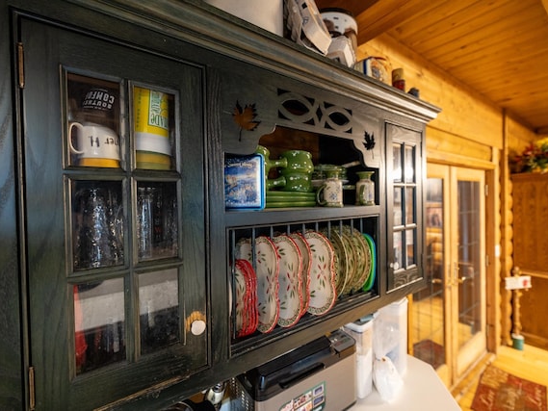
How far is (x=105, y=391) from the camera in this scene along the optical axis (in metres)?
0.51

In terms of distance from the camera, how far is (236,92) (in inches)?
26.4

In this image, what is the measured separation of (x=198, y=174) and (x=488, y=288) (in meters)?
3.41

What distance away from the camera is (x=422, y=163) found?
1246 mm

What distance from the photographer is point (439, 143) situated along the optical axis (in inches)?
79.2

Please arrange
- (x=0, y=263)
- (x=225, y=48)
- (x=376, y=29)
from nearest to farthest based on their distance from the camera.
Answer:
(x=0, y=263)
(x=225, y=48)
(x=376, y=29)

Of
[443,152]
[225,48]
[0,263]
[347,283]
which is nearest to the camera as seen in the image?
[0,263]

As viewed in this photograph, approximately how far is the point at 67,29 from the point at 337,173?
797 mm

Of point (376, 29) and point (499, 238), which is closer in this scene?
point (376, 29)

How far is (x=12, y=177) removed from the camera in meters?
0.43

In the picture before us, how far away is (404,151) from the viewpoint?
116 cm

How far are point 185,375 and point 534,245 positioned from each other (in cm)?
382

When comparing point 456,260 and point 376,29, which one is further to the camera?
point 456,260

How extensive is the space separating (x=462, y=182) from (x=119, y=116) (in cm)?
276

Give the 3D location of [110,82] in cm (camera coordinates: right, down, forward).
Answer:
(-31, -23, 53)

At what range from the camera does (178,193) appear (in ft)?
1.93

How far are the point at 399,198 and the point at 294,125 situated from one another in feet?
2.11

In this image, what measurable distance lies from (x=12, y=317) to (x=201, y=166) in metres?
0.39

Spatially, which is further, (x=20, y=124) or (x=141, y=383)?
(x=141, y=383)

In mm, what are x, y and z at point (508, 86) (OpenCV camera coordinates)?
(1928, -985, 2328)

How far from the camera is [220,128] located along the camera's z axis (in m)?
0.64

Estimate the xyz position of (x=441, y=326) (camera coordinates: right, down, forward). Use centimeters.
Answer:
(131, 95, 222)

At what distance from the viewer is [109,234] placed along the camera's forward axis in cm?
54
